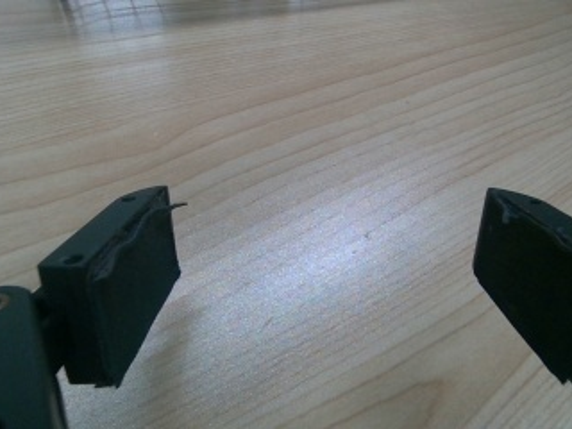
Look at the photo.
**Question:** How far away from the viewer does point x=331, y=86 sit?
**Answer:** 19.0 centimeters

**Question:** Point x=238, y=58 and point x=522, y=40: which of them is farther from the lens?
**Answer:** Point x=522, y=40

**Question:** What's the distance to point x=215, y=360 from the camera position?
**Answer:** 11.6 centimeters

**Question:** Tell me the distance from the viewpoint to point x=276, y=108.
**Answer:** 17.6 centimeters

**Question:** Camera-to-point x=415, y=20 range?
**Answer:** 23.7 centimeters

